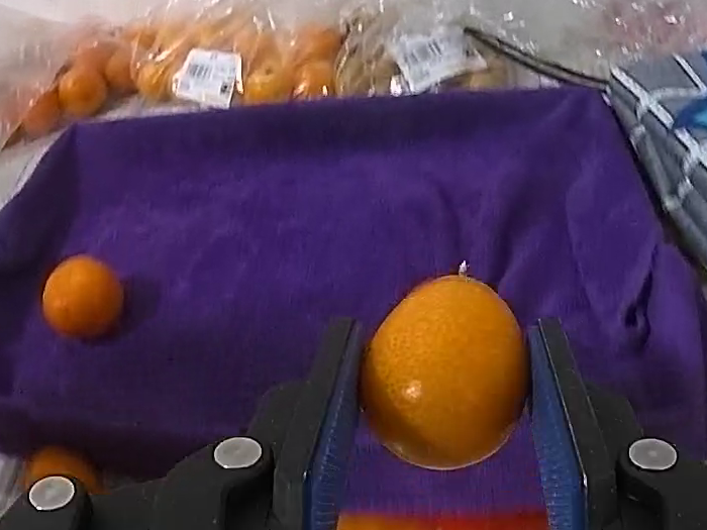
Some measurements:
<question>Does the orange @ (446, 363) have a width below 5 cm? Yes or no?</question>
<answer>yes</answer>
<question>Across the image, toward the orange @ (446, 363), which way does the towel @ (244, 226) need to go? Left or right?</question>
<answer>right</answer>
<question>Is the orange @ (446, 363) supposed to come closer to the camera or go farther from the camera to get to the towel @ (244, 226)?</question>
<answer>farther</answer>
